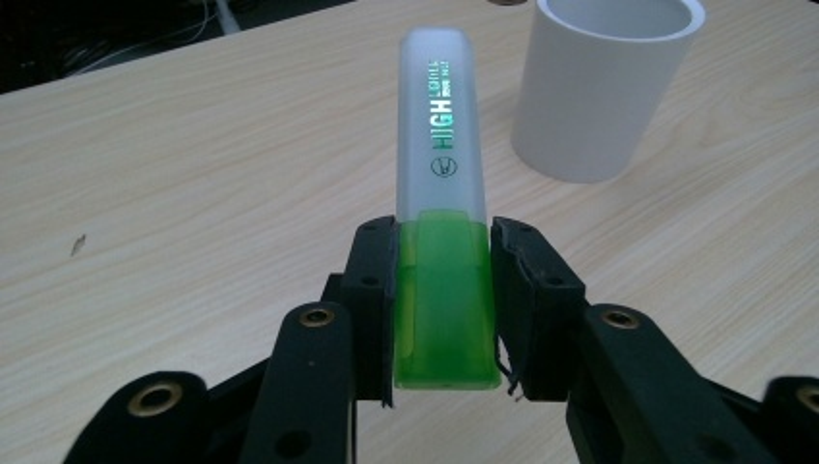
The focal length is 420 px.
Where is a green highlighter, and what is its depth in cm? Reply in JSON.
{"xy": [441, 232], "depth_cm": 9.0}
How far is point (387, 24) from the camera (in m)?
0.429
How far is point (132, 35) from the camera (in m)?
1.690
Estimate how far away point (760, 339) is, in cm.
20.4
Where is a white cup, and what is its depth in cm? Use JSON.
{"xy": [603, 82], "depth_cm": 22.1}
